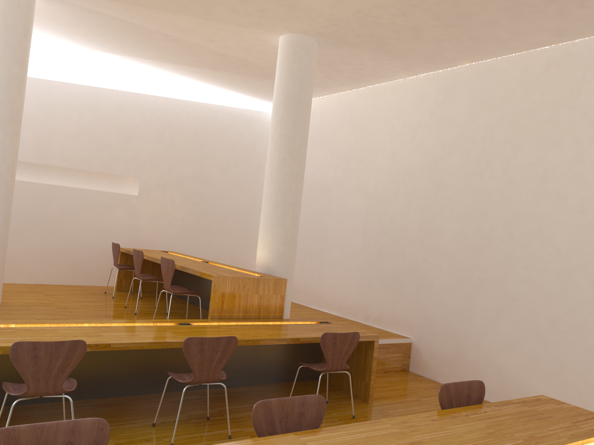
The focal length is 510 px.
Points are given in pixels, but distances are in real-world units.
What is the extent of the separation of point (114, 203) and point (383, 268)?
403 centimetres

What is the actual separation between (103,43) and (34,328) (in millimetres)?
4394

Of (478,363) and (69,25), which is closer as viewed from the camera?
(478,363)

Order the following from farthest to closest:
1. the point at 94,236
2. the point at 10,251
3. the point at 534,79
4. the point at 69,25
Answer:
the point at 94,236 → the point at 10,251 → the point at 69,25 → the point at 534,79

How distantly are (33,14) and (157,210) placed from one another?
3297 millimetres

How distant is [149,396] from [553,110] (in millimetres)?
4352

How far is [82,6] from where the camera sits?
5.53 m

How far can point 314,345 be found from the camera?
5.08m

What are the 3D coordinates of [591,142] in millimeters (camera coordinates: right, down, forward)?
(2538, -686, 4426)

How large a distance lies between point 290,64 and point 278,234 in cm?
181

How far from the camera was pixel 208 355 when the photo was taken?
3361mm

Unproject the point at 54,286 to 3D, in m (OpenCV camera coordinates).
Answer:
(-3.29, 0.87, 7.00)

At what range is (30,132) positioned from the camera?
6934 mm

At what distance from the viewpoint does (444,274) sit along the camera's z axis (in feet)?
18.4

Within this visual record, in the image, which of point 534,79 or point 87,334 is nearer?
point 87,334

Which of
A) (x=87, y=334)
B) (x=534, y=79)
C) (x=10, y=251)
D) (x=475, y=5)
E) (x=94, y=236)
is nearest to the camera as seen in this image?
(x=87, y=334)

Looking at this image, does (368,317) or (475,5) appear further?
(368,317)

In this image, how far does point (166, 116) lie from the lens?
26.1ft

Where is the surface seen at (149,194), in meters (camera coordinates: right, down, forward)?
(-2.25, -0.42, 7.86)

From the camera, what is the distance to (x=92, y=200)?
740cm

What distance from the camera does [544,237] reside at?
4.69m

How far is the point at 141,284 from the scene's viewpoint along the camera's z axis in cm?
732

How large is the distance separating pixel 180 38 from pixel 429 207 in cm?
355
